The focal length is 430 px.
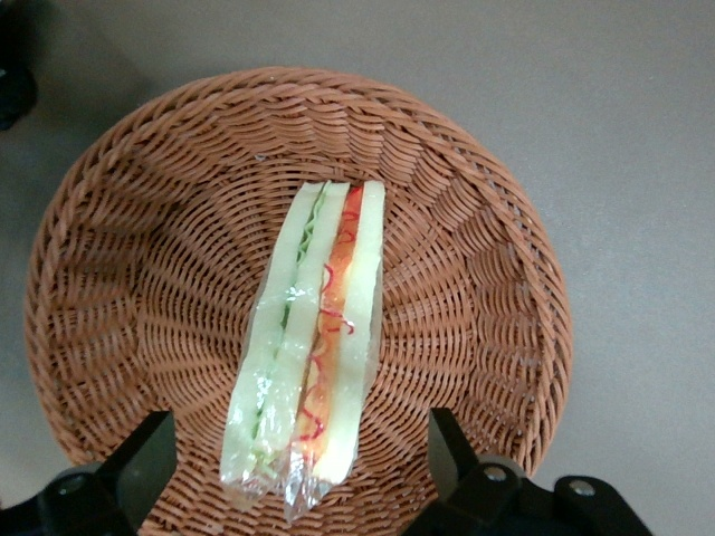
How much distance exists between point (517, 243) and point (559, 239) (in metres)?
0.071

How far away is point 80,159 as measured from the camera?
0.703ft

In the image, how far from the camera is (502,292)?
23.5 centimetres

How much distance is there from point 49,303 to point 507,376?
0.830 ft

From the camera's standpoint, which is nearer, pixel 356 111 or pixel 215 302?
pixel 356 111

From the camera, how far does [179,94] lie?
0.669ft

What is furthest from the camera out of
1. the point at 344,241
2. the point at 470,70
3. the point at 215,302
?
the point at 215,302

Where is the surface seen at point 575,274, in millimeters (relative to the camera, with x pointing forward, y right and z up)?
(263, 131, 0)

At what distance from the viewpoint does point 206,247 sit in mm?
260

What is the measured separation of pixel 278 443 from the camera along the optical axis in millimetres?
154

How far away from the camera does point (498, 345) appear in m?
0.246

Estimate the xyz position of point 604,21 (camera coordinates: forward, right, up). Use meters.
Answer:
(0.235, 0.133, 0.137)

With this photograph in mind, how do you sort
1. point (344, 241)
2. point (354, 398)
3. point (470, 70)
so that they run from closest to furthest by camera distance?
point (354, 398) → point (344, 241) → point (470, 70)

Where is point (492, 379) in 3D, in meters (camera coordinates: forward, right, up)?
(0.253, 0.077, -0.062)

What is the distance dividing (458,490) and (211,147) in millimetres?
204

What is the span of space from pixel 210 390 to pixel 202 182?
0.131 metres

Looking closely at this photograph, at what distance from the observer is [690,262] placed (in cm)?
25.7

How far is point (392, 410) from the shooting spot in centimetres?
27.2

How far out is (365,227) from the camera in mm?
203

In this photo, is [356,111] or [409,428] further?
[409,428]

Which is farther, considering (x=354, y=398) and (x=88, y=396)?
(x=88, y=396)

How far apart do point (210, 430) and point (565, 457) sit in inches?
9.33

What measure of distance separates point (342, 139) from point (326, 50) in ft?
0.203
